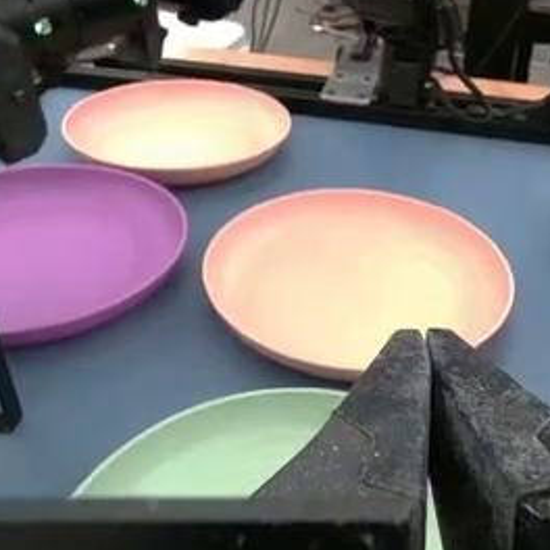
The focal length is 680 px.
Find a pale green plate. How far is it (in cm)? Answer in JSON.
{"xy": [213, 453], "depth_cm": 31.1}
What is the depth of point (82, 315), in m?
0.372
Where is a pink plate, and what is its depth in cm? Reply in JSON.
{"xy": [184, 132], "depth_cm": 62.6}
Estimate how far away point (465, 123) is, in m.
0.675
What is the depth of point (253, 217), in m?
0.475
